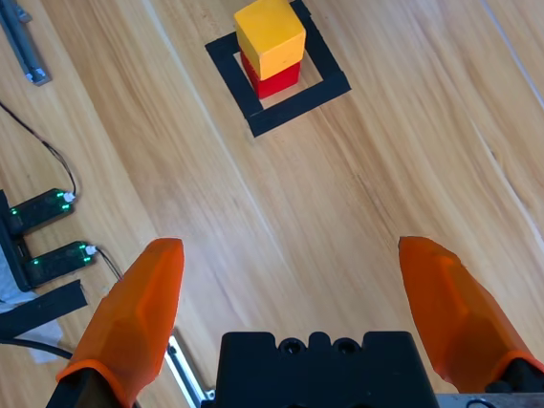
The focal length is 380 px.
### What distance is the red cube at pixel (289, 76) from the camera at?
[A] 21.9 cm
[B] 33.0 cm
B

